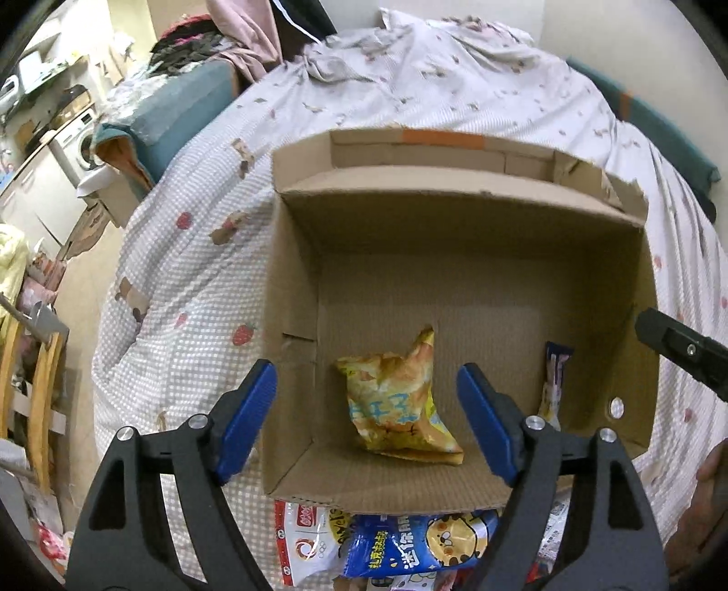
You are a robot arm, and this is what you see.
Compare the depth of the point at [547, 210] and the point at [509, 166]. Which is farther? Answer in a sentence. -> Of the point at [547, 210] and the point at [509, 166], the more remote from the camera is the point at [509, 166].
The yellow chip bag near [401, 405] closer than the point at [268, 423]? Return a boolean. -> false
Need the farther of the cardboard box near [456, 218] and the point at [427, 326] from the camera. Answer in a sentence. -> In terms of distance to the camera, between the cardboard box near [456, 218] and the point at [427, 326] the larger belongs to the point at [427, 326].
From the camera's point of view, is the point at [589, 184] more than 41 centimeters away? Return a boolean. -> false
Need depth of the point at [258, 157] from the camera. Give it in cm. Answer in a sentence. -> The distance from the camera to the point at [258, 157] is 38.7 centimeters.
